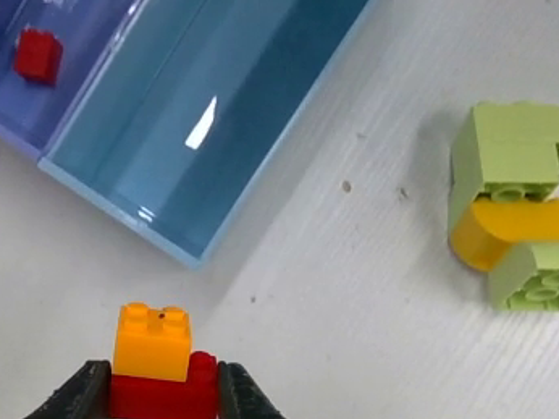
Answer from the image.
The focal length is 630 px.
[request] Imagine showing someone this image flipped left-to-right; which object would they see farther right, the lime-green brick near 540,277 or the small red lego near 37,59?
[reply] the small red lego
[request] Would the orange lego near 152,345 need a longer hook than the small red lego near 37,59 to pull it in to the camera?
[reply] no
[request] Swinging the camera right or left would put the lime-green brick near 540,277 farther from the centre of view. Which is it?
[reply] left
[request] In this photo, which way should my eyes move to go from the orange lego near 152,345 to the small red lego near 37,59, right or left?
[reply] left
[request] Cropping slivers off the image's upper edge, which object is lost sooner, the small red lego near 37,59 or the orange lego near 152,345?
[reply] the small red lego
